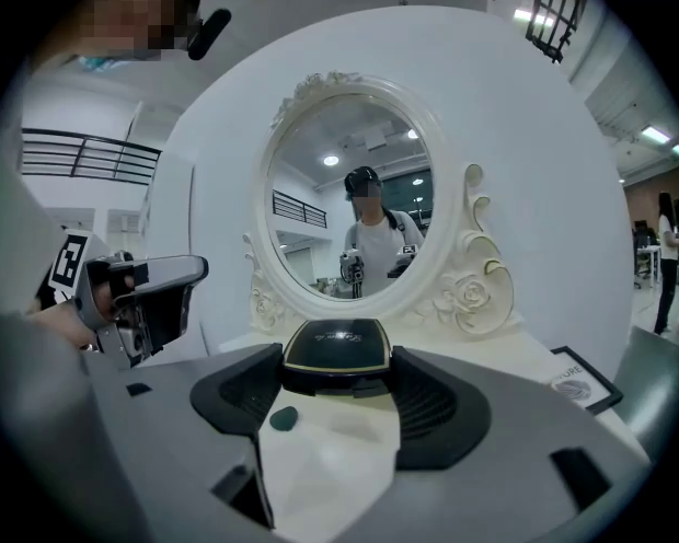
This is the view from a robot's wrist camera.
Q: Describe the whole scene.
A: A gripper with grey arms and black fingertips reaches over a white dressing table, with a dark, gold-trimmed case between its tips. Behind it stands an ornate white oval mirror that reflects a person in a cap and a light top holding handheld devices. Around it is a bright indoor space with black railings, ceiling lights and a person standing off to the right.
Q: Check whether the surface at column 458, row 293 lies at a greater depth than the surface at column 273, row 186. (yes/no)
A: No
Q: Estimate the distance from the camera to the black compact seen at column 338, row 351.
A: It's roughly 0.098m from the lens.
Q: What's the range from the camera to the surface at column 192, row 232?
A: Somewhere near 0.774m.
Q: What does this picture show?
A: It shows a gripper at a dark, gold-trimmed case on a white table in front of an ornate oval mirror.
Q: Tell me how far it is between the surface at column 472, row 197 and the black compact seen at column 338, row 351.
A: 0.319m
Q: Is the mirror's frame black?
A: No, it's white.
